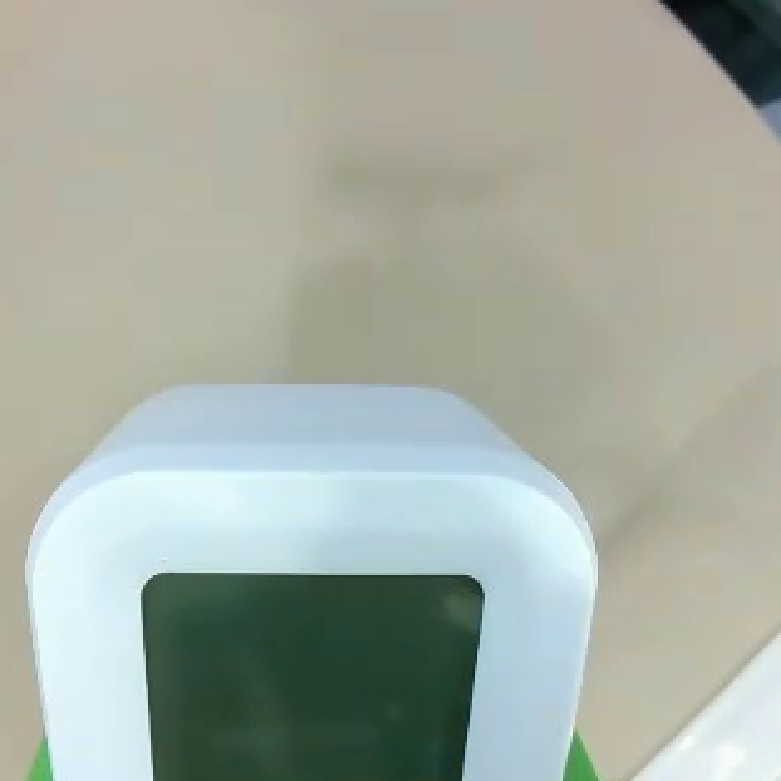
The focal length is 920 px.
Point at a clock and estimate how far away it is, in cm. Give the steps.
Position in the image: (312, 709)
Edges: (43, 714), (573, 714)
Apparent span = 573 − 43 = 530 px
Real span ≈ 6.3 cm
Distance = focal length × real span / apparent span = 920 × 6.3 / 530 = 10.9 cm
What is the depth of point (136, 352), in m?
0.431
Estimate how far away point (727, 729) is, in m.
0.455
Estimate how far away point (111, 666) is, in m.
0.102
